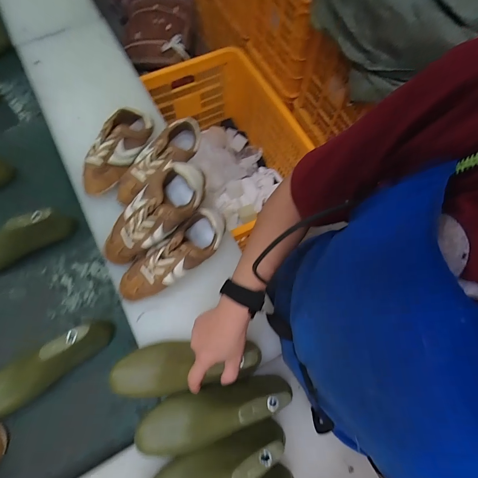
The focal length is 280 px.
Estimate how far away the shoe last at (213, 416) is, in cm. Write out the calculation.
Opposite edges: (135, 443), (290, 386)
Actual size ≈ 24.7 cm
Apparent size = √((290 - 135)² + (443 - 386)²) = 165 px
Depth = focal length × actual size / apparent size = 280 × 24.7 / 165 = 41.9 cm
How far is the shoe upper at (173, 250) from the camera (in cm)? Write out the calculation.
Opposite edges: (124, 299), (223, 217)
Actual size ≈ 23.6 cm
Apparent size = √((223 - 124)² + (299 - 217)²) = 129 px
Depth = focal length × actual size / apparent size = 280 × 23.6 / 129 = 51.2 cm
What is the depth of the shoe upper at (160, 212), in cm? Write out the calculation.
Opposite edges: (196, 167), (109, 261)
Actual size ≈ 22.9 cm
Apparent size = √((196 - 109)² + (261 - 167)²) = 128 px
Depth = focal length × actual size / apparent size = 280 × 22.9 / 128 = 50.1 cm
